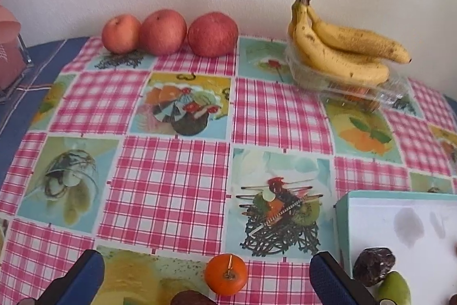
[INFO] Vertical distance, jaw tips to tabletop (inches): 3.5
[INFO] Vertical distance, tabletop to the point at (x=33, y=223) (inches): 0.0
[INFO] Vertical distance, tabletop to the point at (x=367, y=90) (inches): 1.5
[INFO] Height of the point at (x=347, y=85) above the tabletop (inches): 1.6
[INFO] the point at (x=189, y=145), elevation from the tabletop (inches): 0.0
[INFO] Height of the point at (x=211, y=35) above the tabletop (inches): 1.6
